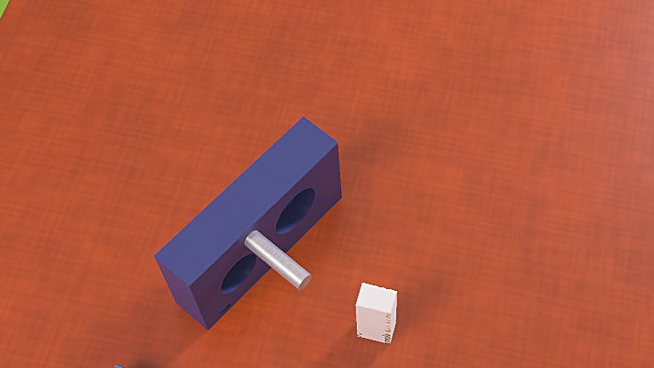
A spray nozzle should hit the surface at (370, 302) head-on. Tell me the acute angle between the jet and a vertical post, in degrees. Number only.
2

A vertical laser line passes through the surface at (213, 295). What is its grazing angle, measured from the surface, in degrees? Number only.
0

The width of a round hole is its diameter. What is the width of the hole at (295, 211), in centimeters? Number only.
4.3

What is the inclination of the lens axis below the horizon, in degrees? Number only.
61

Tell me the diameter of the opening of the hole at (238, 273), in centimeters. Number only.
3.7

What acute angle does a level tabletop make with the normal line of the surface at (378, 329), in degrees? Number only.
0

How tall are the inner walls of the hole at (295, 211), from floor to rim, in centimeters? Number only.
1.6

